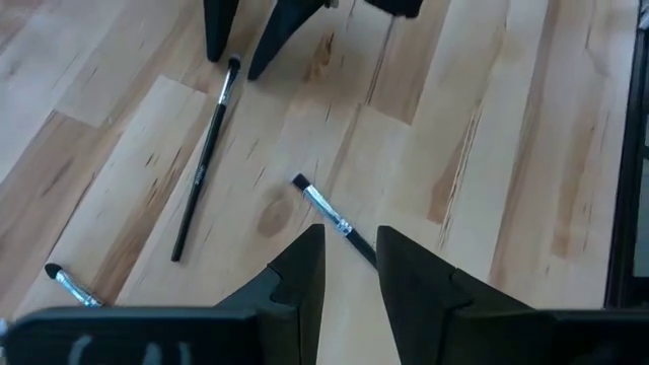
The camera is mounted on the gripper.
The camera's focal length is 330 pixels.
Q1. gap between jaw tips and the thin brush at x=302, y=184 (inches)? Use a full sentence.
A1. The thin brush at x=302, y=184 is located 4.4in from the end effector's fingertips.

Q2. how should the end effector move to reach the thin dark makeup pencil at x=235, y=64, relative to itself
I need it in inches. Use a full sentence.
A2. Measured from the fingertips in the gripper frame, the thin dark makeup pencil at x=235, y=64 lies 2.9in left, 2.2in up and 5.8in forward.

